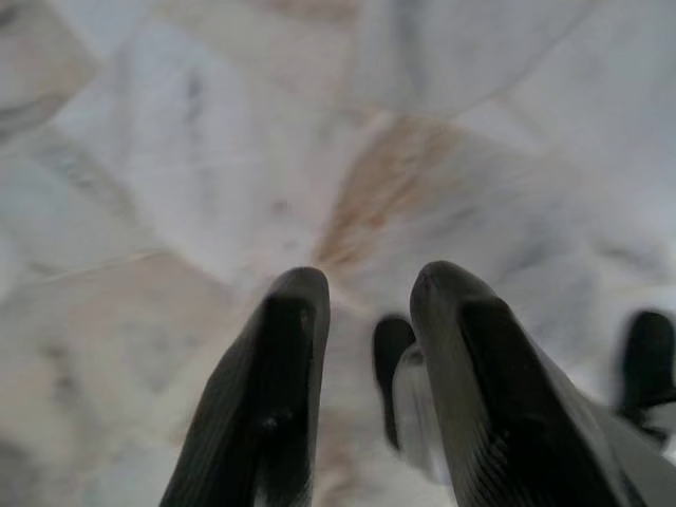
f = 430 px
[INFO] closer one (the spot at pixel <343, 445>, the spot at pixel <95, 99>): the spot at pixel <343, 445>
[INFO] the spot at pixel <165, 63> depth (from camera): 83.1 cm
[INFO] the spot at pixel <199, 81> camera depth: 81.1 cm
[INFO] the spot at pixel <101, 64> distance from lens: 85.5 cm
[INFO] the spot at pixel <55, 408> depth (from camera): 85.3 cm
[INFO] depth of the spot at pixel <11, 66>: 88.1 cm
[INFO] estimated 3D distance, the spot at pixel <101, 64> to the spot at pixel <343, 445>: 86.5 cm
